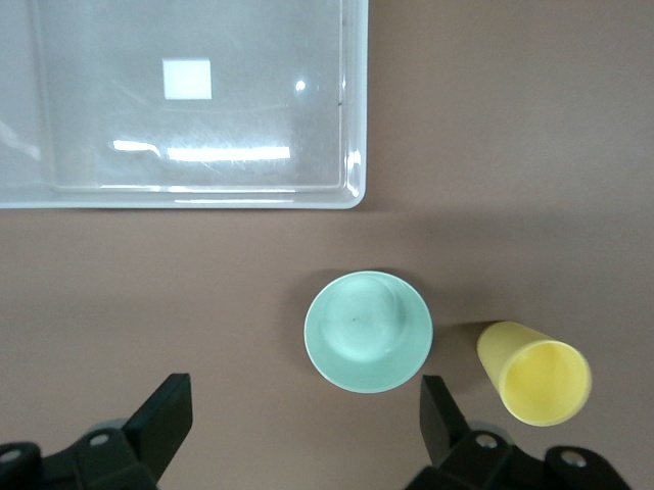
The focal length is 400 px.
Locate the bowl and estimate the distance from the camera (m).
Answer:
[368,330], 0.416 m

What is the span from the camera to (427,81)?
1.236ft

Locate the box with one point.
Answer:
(353, 123)

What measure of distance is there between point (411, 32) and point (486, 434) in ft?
1.209

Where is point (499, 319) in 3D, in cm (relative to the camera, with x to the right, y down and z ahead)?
(17.7, 7.3, 41.3)

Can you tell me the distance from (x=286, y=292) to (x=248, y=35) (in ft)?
0.826

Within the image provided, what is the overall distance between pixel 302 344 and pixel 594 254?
31.4 centimetres

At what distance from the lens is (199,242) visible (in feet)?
1.317

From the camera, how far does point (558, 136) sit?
384 mm

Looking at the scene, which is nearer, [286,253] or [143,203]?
[143,203]

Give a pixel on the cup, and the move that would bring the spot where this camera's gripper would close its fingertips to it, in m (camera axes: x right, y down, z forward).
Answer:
(535,373), offset (0.211, 0.058, 0.219)

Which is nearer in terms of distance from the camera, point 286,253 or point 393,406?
point 286,253

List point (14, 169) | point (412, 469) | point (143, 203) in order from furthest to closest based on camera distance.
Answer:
point (412, 469)
point (14, 169)
point (143, 203)

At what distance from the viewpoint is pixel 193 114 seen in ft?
1.255

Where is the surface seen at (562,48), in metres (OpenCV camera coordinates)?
(0.220, -0.191, 0.372)

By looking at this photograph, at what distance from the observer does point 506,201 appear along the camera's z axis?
0.394 m

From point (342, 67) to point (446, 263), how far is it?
218mm

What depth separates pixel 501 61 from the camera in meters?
0.374

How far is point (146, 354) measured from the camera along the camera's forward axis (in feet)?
1.378

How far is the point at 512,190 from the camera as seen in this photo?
0.392 metres
